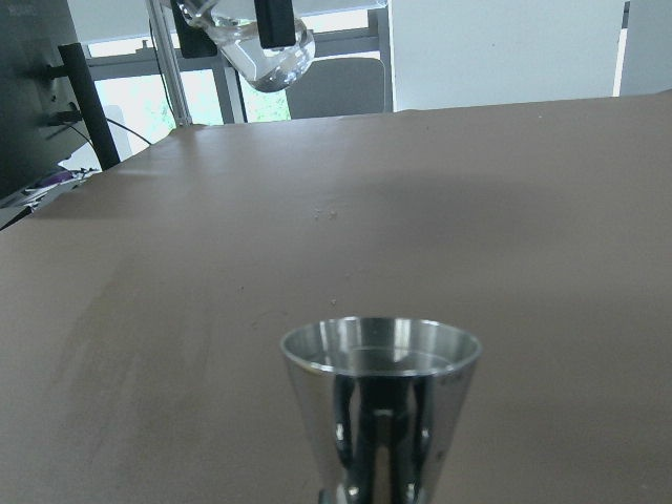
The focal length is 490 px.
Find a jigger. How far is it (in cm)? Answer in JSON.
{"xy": [381, 383], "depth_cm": 10.1}
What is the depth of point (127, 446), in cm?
34.4
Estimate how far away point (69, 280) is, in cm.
60.0
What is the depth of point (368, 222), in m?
0.658
